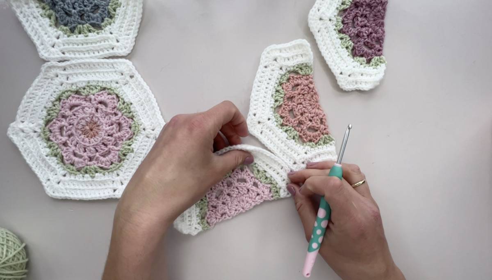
**Question:** how far between the point at [378, 95] and the pink flower crochet hexagon @ [87, 127]
(in centimeters)
**Answer:** 28.0

**Question:** Depth estimate for the pink flower crochet hexagon @ [87, 127], please. (in centimeters)
**Answer:** 38.6

**Question:** Guess how far the point at [44, 86] is from the lens. (in centimeters)
**Answer:** 38.7

**Question:** Not the pixel distance, the real one: how far is the point at [399, 223] from the point at [44, 86] (centimeters)?
**Answer:** 36.4

**Question:** What distance is the point at [120, 224] from the camera at (centimeters)?
**Answer:** 32.7

**Question:** Estimate the camera's range to the point at [378, 95]. (in centimeters)
**Answer:** 39.1

**Question:** Checking: how far is the point at [399, 223] from my camera right now (centimeters)?
**Answer:** 38.8

